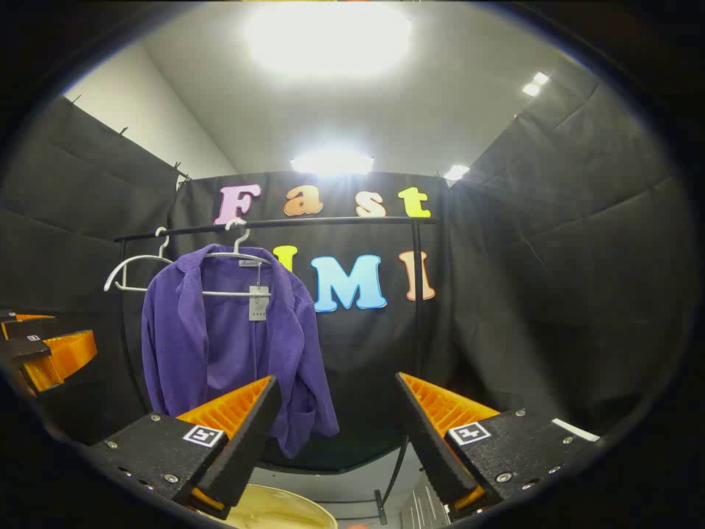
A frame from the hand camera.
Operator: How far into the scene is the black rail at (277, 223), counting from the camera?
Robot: 510 millimetres
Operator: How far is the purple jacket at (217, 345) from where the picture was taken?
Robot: 455 millimetres
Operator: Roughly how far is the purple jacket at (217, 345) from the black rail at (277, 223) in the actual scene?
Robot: 356 millimetres
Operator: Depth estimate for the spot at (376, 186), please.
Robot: 1430 millimetres
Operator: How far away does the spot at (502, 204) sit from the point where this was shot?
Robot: 885 millimetres
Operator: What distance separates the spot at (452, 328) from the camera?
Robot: 1057 millimetres
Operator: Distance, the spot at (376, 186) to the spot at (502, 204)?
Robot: 802 millimetres
